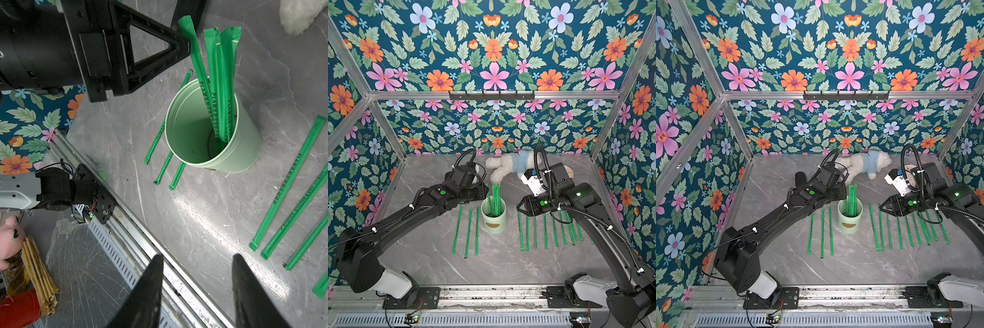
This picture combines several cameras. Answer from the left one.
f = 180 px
To grasp the storage container at <241, 147>, the jaws have to slide right.
The axial distance from the jaws to the storage container at <241, 147> is 160 millimetres.
